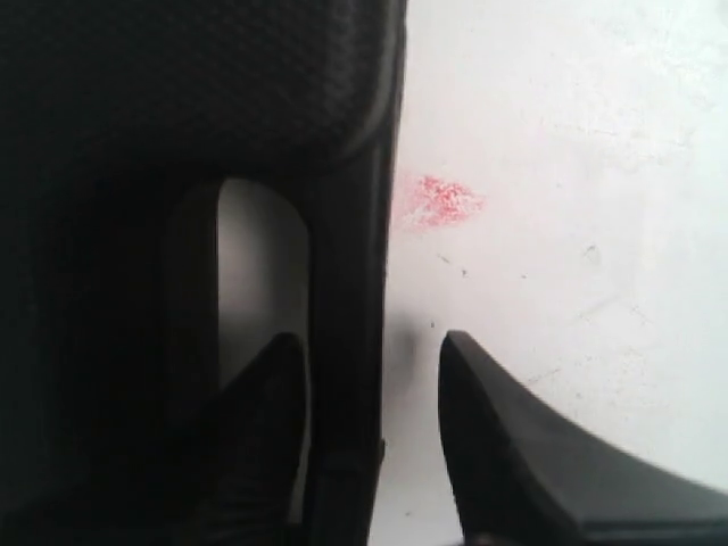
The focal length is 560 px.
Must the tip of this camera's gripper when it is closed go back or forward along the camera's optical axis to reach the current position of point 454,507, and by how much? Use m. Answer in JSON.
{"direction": "back", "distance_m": 0.033}

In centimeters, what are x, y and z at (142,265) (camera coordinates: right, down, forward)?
(-3.6, 0.3, 9.3)

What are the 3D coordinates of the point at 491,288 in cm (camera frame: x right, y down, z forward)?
(3.2, 1.0, 13.8)

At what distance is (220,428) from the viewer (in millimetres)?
79

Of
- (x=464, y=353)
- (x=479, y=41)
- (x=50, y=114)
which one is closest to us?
(x=50, y=114)

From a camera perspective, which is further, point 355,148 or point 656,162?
point 656,162

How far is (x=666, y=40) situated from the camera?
121 mm

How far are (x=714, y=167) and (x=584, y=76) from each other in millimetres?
37

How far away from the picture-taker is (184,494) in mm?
60

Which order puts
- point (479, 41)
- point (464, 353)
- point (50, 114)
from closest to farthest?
point (50, 114) → point (464, 353) → point (479, 41)

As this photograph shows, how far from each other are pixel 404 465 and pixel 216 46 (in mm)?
119

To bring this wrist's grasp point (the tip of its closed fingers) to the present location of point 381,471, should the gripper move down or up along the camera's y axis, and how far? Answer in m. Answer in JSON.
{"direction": "down", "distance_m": 0.026}

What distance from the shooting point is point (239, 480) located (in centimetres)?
6.6

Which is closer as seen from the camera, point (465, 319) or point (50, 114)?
point (50, 114)

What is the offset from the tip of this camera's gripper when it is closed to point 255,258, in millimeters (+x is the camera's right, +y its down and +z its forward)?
(-28, -31, 19)

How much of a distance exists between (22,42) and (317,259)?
0.170 ft

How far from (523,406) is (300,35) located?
0.202ft

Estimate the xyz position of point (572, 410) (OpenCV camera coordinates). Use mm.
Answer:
(54, 41, 145)

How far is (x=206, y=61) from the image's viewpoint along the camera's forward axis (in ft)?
0.247

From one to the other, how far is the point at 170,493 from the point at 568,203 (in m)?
0.106

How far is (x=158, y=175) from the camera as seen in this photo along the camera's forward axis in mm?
82

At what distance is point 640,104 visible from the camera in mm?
125

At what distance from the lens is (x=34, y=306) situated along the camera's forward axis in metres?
0.083

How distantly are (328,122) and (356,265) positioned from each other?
28 millimetres

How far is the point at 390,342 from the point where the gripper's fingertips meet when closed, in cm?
2.5

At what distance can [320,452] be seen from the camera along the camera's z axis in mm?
105

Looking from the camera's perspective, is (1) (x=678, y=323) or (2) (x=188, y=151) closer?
(2) (x=188, y=151)
